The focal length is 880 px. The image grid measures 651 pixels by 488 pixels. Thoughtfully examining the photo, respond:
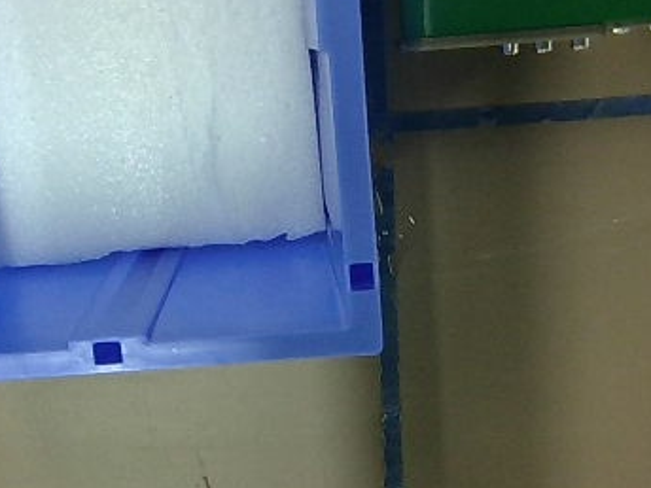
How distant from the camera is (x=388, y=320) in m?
0.461

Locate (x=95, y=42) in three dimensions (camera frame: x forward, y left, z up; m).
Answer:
(0.388, 0.104, 0.092)

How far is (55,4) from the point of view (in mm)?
382

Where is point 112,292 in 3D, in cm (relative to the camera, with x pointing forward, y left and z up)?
(36.9, 9.1, -2.1)

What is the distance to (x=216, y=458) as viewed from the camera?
47.6cm

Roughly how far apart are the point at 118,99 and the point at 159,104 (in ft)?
0.064

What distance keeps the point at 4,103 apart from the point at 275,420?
216mm

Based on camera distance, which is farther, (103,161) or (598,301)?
(598,301)

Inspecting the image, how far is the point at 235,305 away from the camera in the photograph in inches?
13.71

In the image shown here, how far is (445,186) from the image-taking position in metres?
0.444

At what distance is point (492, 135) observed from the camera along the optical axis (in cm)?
43.8

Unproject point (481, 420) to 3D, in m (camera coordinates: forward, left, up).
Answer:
(0.478, -0.081, -0.093)

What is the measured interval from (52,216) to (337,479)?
21.0 centimetres

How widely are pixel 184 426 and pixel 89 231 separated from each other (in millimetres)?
126

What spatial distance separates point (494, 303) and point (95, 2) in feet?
0.811

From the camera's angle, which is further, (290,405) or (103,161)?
(290,405)

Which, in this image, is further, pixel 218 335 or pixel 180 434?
pixel 180 434

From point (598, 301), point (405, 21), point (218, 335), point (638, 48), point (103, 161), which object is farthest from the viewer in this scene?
point (598, 301)

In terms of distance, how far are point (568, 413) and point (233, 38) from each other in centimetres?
26.2

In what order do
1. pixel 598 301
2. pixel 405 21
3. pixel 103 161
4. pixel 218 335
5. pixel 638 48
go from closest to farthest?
pixel 218 335 → pixel 405 21 → pixel 103 161 → pixel 638 48 → pixel 598 301

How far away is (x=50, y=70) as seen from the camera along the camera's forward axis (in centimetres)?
39.0

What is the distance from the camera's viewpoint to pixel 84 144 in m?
0.399

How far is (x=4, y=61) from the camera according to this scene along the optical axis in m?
0.386
